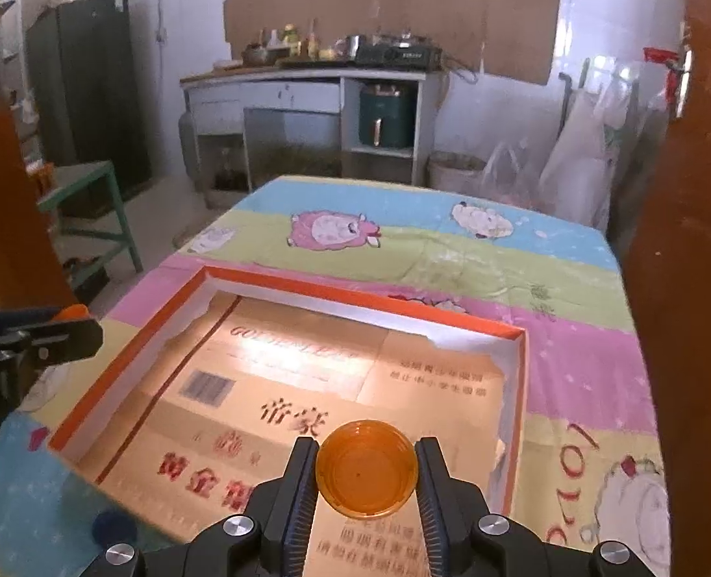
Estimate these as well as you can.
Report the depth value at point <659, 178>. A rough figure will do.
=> ~0.7 meters
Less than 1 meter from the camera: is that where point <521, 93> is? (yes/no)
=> no
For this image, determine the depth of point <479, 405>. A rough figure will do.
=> ~0.3 meters
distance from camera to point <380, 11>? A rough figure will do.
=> ~1.7 meters
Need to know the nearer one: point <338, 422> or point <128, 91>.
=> point <338, 422>
